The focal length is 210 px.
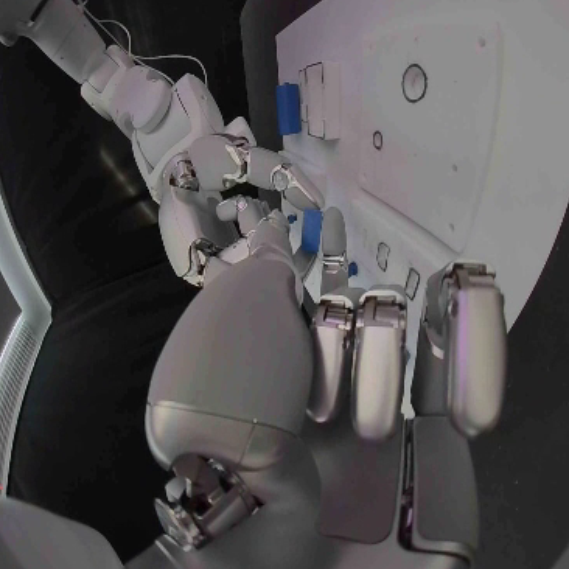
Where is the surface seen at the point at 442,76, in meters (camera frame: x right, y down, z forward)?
(0.089, -0.094, 0.075)

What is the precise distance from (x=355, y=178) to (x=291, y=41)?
19.5 cm

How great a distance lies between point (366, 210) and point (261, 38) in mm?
396

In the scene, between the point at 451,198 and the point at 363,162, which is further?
the point at 363,162

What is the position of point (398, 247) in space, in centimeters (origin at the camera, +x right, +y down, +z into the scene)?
(9.2, -2.3, 15.4)

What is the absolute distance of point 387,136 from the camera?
0.130 meters

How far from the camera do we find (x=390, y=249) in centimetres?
16.4

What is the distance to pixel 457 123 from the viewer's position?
7.9 centimetres

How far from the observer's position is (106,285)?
37.65 inches

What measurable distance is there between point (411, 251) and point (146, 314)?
3.625 ft

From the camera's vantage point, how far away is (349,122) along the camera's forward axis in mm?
174

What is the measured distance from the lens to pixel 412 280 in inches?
5.81

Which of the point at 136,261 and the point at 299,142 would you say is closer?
the point at 299,142

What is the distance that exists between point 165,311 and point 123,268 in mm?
449

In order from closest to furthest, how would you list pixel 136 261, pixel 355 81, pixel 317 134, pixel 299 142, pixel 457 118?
pixel 457 118, pixel 355 81, pixel 317 134, pixel 299 142, pixel 136 261

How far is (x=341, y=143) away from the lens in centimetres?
19.7

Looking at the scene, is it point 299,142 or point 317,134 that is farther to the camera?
point 299,142

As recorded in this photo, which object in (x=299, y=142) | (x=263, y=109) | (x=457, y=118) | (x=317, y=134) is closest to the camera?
(x=457, y=118)

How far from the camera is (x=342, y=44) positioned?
0.142 metres

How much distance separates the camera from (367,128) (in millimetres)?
147

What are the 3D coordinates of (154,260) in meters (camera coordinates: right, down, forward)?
(-0.746, -0.102, 1.085)

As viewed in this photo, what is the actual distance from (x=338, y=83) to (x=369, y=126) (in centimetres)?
6.1

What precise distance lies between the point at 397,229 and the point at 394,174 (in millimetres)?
36
